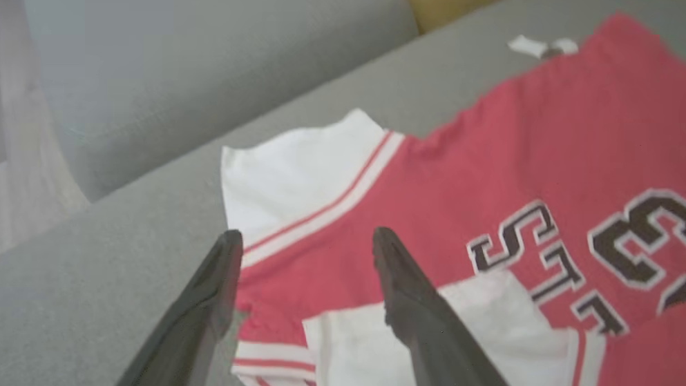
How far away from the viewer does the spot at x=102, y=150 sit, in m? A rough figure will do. Approximately 0.37 m.
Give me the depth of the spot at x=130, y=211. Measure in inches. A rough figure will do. Approximately 10 in.
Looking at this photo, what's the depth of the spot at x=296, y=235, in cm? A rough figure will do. Approximately 21 cm.
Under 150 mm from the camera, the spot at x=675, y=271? No.
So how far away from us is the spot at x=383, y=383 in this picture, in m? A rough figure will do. Approximately 0.17 m.
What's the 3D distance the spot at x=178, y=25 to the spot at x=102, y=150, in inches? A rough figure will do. Approximately 8 in.
